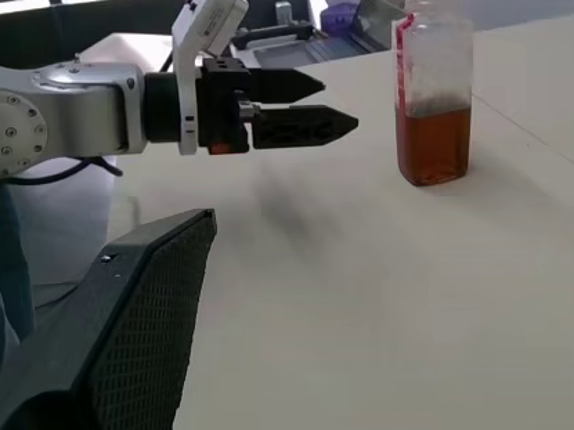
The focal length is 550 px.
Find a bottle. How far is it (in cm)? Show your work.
Position in the image: (434, 39)
Edge pixels: (397, 83), (470, 83)
Apparent span = 470 − 397 = 73 px
Real span ≈ 5.5 cm
Distance = focal length × real span / apparent span = 550 × 5.5 / 73 = 41.4 cm
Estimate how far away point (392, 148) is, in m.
0.50
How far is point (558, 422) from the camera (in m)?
0.26
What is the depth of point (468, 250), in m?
0.37
